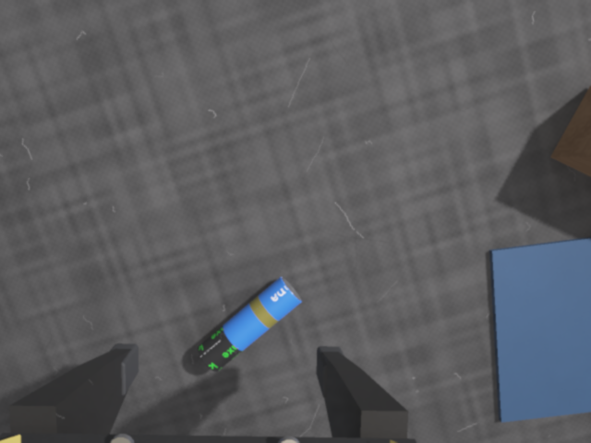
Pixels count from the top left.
Measured left/right from the fingertips, the tile at (570, 326) sits 15.4 centimeters right.
Measured left/right from the fingertips, the battery sits 0.7 centimeters right.
Measured left/right from the fingertips, point (483, 309) sits 11.5 centimeters right.
Measured left/right from the fingertips, point (298, 106) sits 2.8 centimeters right.
Measured left/right from the fingertips, point (501, 369) sits 12.5 centimeters right.
The along-axis distance from the fingertips to the battery works out to 3.3 centimeters.
The forward offset of the tile at (570, 326) from the gripper's fingertips along the gripper's axis is 4.5 centimeters.
From the viewpoint of this photo, point (501, 369) is 20.1 centimeters away.
